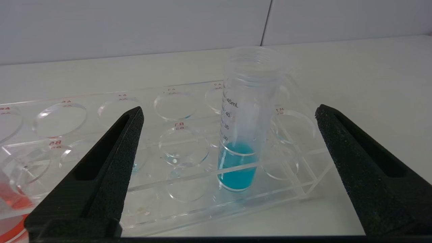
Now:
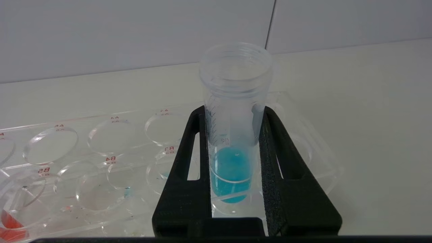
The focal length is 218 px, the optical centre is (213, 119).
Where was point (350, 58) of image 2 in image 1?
[323, 47]
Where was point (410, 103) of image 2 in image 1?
[374, 88]
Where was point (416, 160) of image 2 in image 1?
[378, 137]
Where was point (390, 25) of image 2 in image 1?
[358, 17]
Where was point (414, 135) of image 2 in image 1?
[377, 115]
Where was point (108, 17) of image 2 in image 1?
out of view
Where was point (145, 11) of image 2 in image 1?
out of view
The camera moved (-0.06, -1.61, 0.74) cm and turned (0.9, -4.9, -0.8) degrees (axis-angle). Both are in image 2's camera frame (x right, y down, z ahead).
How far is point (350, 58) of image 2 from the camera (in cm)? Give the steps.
Same point in image 1: (323, 47)
Lens distortion: small
Corrected for the turn = (323, 47) rotated by (-0.9, 4.9, 0.8) degrees = (348, 49)
Disparity in y = 49 − 58 = -9 px, too small to triangulate
Depth by eye ≈ 37.4 cm
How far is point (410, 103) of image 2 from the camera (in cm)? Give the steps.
Same point in image 1: (374, 88)
Lens distortion: small
Corrected for the turn = (374, 88) rotated by (-0.9, 4.9, 0.8) degrees = (405, 92)
Disparity in y = 92 − 103 = -11 px
Pixels from centre = 92 − 119 = -27 px
Depth = (focal length × move down − pixels from centre × move ahead) ÷ disparity = (218 × (-1.61) − (-27) × 0.74) ÷ (-11) = (-350.98 − (-19.98)) ÷ (-11) = -331 ÷ (-11) = 30.1 cm
